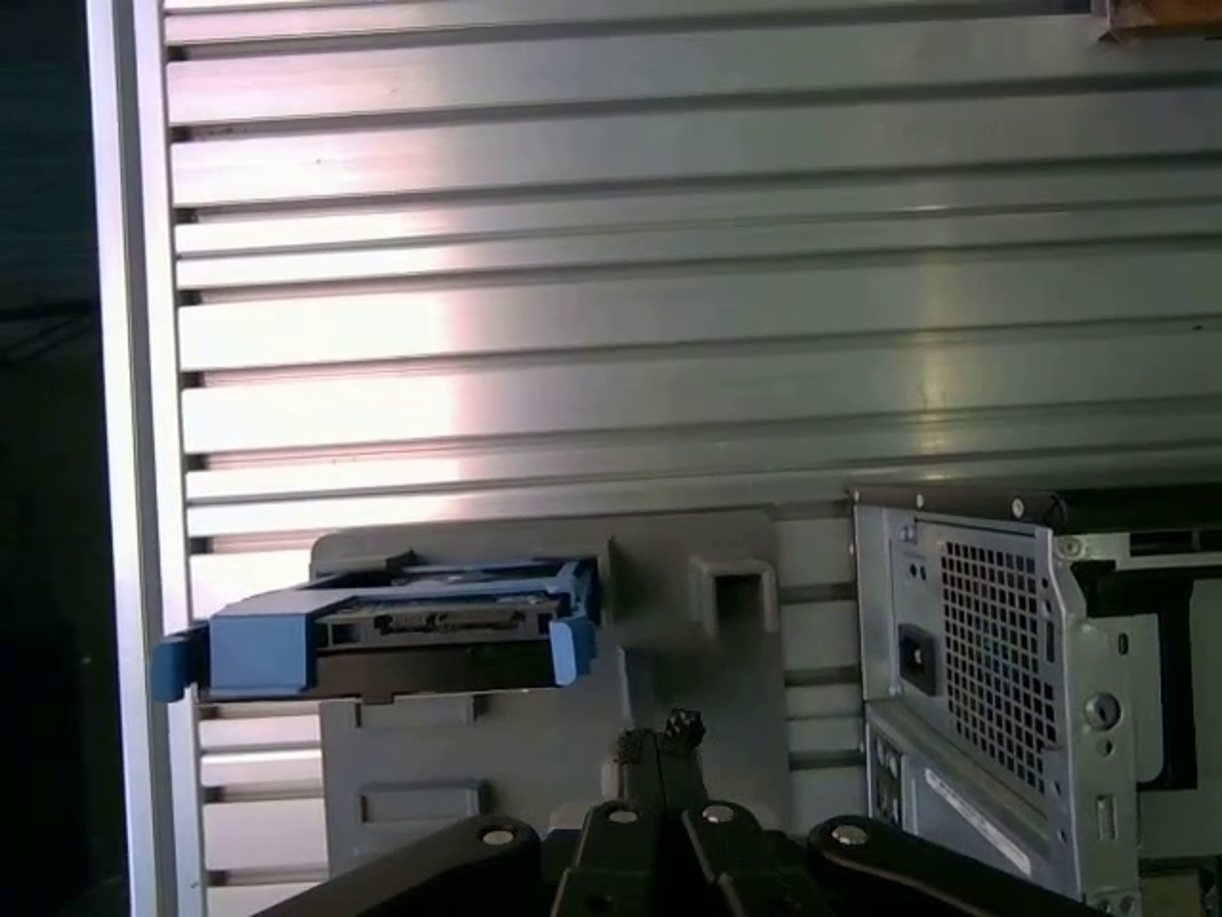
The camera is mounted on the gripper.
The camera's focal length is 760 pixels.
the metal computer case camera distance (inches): 10.0
